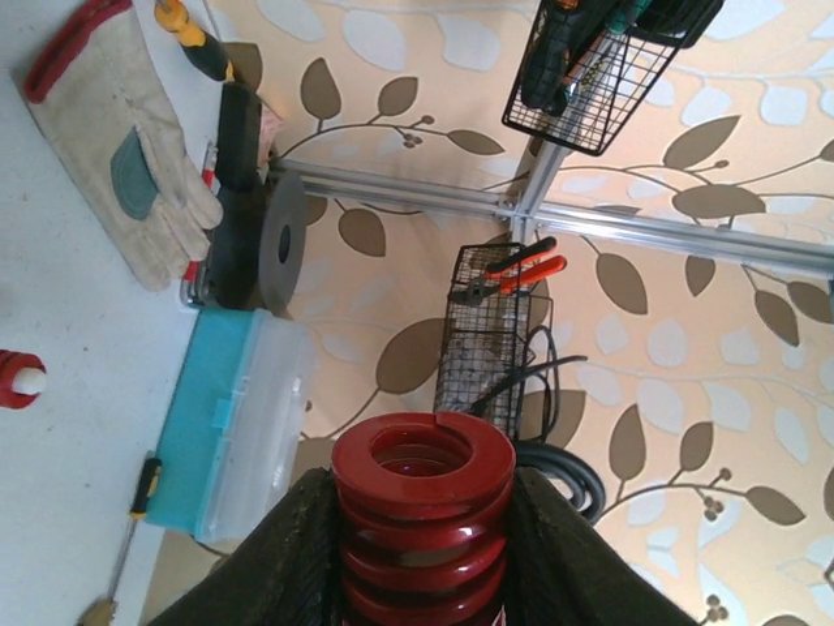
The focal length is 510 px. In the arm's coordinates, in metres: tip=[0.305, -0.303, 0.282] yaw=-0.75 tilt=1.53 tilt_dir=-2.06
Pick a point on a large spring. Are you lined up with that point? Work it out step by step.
Large spring: at (400, 567)
Spot straight below the gripper: left of the image
Offset right in the image ≈ -0.002 m
Offset up in the image ≈ 0.017 m
Image right, in the arm's axes = (cos(yaw), sin(yaw)) = (cos(-0.75), sin(-0.75)) = (0.732, -0.682)
Image up, in the arm's axes = (-sin(yaw), cos(yaw)) = (0.682, 0.732)
Move = offset right × image right + offset up × image up = -0.002 × (0.732, -0.682) + 0.017 × (0.682, 0.732) = (0.010, 0.014) m
Goal = tip + move = (0.305, -0.303) + (0.010, 0.014) = (0.315, -0.289) m
Distance to move = √(0.010² + 0.014²) = 0.017 m
Lined up (within 0.02 m)? 0.017 < 0.02, so yes
